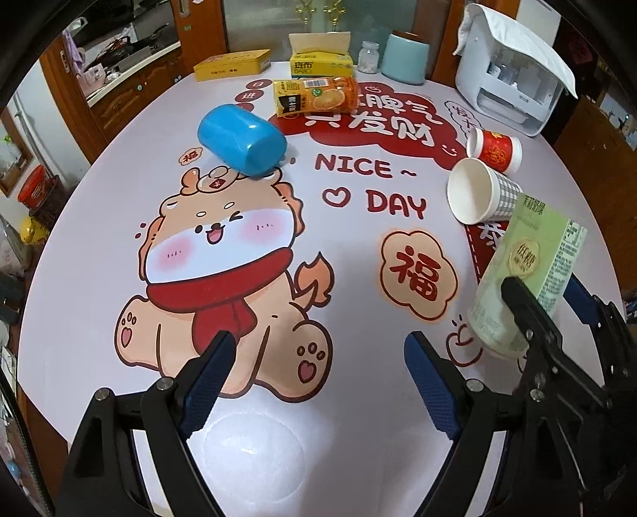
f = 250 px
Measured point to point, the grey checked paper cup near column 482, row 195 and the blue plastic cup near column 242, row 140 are 25 cm apart.
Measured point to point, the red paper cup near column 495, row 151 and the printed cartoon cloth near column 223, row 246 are 38 cm apart.
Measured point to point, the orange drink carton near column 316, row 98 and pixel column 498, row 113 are 48 cm apart.
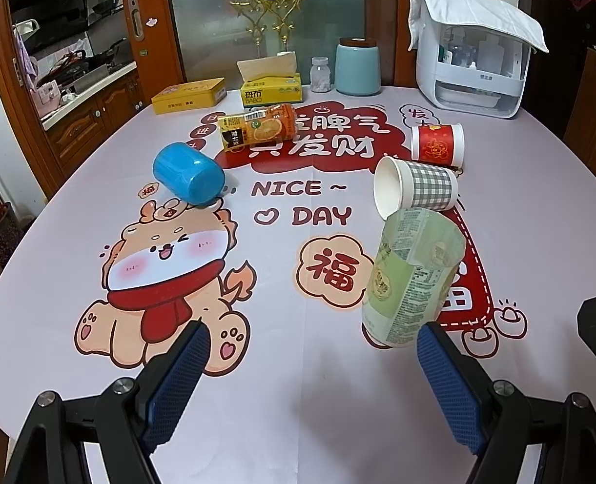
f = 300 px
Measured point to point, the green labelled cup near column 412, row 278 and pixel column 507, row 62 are 66 cm apart.
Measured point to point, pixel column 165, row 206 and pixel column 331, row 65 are 58 cm apart.
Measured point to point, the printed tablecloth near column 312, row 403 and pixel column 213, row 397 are 8 cm apart.
